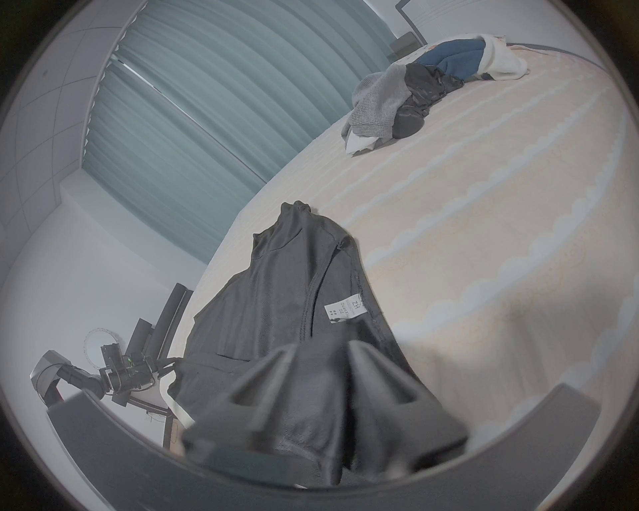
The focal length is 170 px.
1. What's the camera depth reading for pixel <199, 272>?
The camera sees pixel <199, 272> at a depth of 2.158 m.
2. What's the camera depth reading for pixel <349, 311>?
The camera sees pixel <349, 311> at a depth of 0.135 m.
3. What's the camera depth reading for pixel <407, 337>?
The camera sees pixel <407, 337> at a depth of 0.101 m.
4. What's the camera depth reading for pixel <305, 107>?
The camera sees pixel <305, 107> at a depth of 1.085 m.
